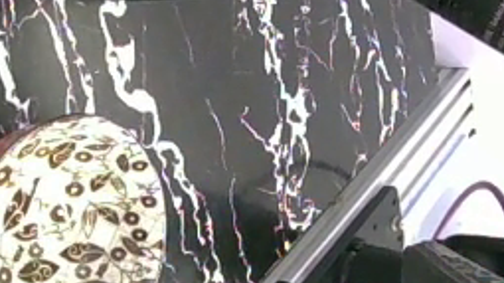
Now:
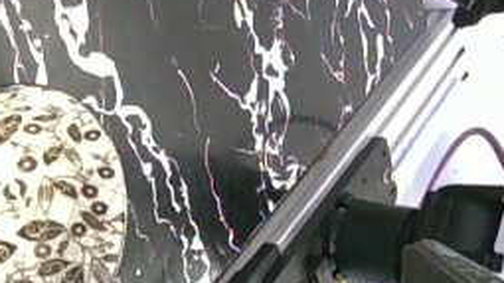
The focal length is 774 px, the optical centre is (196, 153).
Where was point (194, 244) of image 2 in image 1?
[215, 277]
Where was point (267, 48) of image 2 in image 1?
[292, 95]
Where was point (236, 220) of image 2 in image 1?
[254, 257]
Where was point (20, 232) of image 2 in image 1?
[63, 253]
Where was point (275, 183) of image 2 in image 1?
[292, 223]
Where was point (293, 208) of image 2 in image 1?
[307, 249]
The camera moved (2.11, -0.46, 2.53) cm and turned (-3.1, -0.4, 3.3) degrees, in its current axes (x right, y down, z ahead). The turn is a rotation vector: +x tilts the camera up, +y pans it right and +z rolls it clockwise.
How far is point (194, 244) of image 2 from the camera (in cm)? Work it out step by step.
In image 1: (215, 277)
Lens distortion: small
With the camera's turn undone = (215, 277) rotated by (3.1, 0.4, -3.3) degrees = (226, 233)
Shift in x = 226 - 194 = 32 px
Pixels from centre = 226 - 196 = 30 px
Depth = (focal length × move right - pixels from centre × move ahead) / shift = (774 × 2.11 - 30 × 2.53) / 32 = (1633.14 - 75.9) / 32 = 1557.24 / 32 = 48.7 cm
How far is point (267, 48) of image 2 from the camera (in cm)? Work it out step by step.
In image 1: (292, 95)
Lens distortion: small
With the camera's turn undone = (292, 95) rotated by (3.1, 0.4, -3.3) degrees = (293, 47)
Shift in x = 293 - 267 = 26 px
Pixels from centre = 293 - 196 = 97 px
Depth = (focal length × move right - pixels from centre × move ahead) / shift = (774 × 2.11 - 97 × 2.53) / 26 = (1633.14 - 245.41) / 26 = 1387.73 / 26 = 53.4 cm
